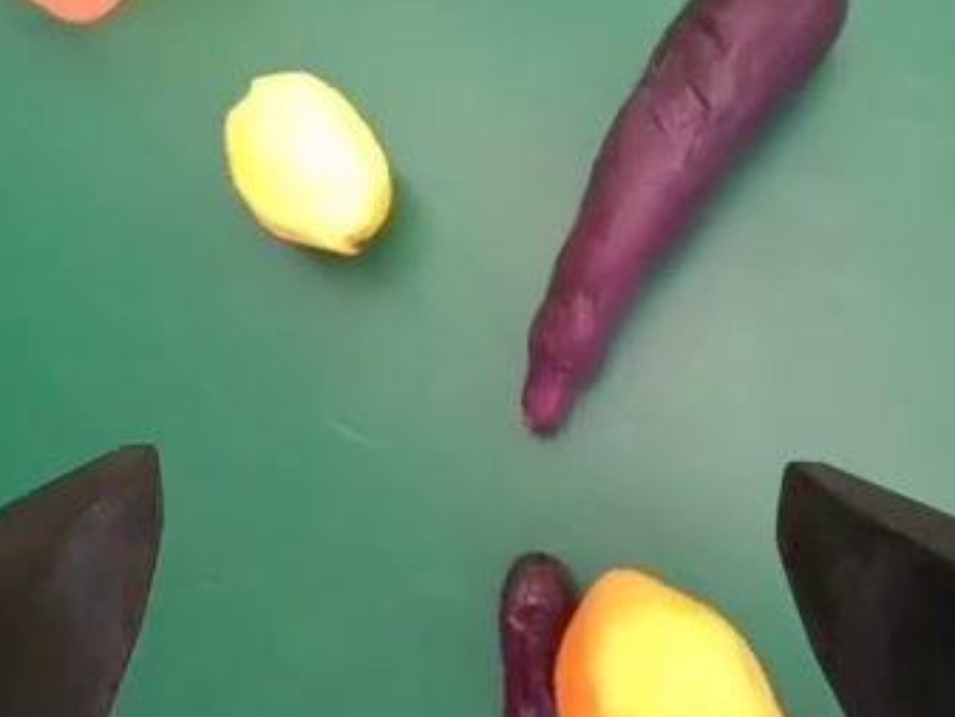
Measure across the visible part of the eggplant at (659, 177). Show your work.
Actual size ≈ 3.3 cm
Edges: (606, 139), (698, 205)
Size in pixels = sqrt((698 - 606)^2 + (205 - 139)^2) = 113 px
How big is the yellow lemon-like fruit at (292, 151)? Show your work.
Actual size ≈ 6.4 cm
Edges: (241, 99), (375, 234)
Size in pixels = sqrt((375 - 241)^2 + (234 - 99)^2) = 190 px
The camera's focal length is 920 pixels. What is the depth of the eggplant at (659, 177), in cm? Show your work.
Distance = focal length * actual size / size in pixels = 920 * 3.3 / 113 = 26.9 cm
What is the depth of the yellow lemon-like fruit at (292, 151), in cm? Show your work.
Distance = focal length * actual size / size in pixels = 920 * 6.4 / 190 = 31.0 cm
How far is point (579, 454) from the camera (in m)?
0.286
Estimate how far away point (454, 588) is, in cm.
28.8
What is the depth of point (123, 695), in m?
0.312
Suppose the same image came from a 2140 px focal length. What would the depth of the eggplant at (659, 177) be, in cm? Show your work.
Distance = focal length * actual size / size in pixels = 2140 * 3.3 / 113 = 62.5 cm
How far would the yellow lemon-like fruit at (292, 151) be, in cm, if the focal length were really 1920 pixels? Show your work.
Distance = focal length * actual size / size in pixels = 1920 * 6.4 / 190 = 64.7 cm
